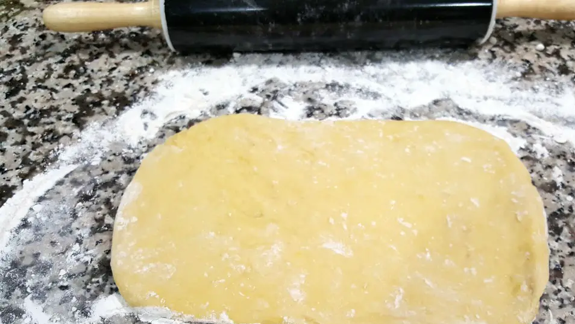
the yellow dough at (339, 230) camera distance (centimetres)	40
